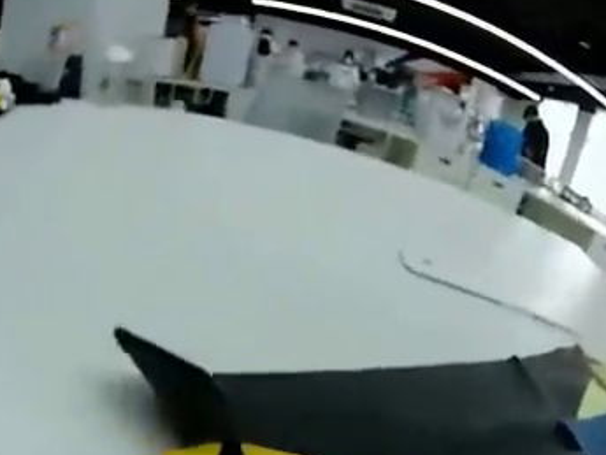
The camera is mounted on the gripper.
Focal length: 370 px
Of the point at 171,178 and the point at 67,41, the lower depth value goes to the point at 171,178.
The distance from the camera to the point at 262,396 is 18 centimeters.
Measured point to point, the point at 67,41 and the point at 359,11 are 532 centimeters apart.
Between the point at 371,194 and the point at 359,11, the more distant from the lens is the point at 359,11.
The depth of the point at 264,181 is 52 centimeters.
